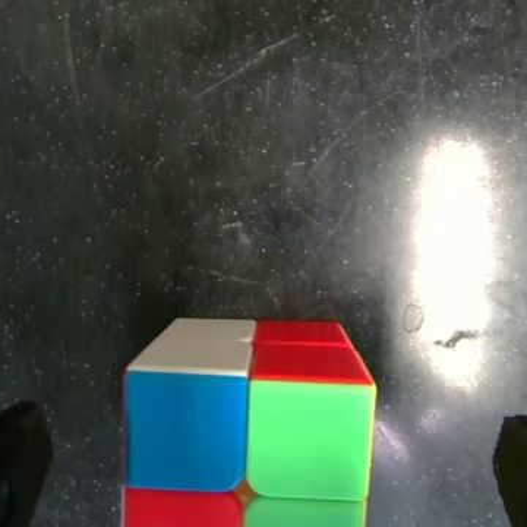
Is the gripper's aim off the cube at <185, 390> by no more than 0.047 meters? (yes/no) Yes
